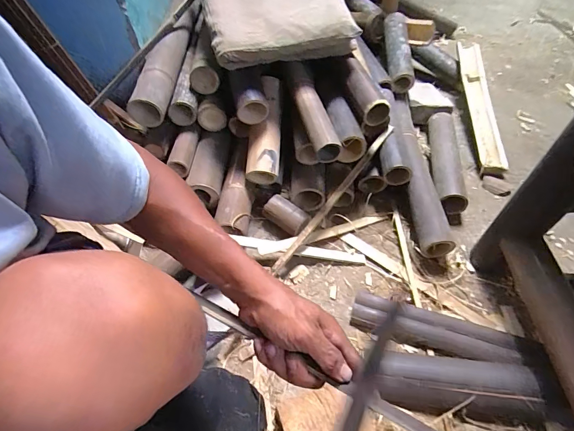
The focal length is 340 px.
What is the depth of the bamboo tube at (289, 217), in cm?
75.7
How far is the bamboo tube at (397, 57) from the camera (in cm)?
97.4
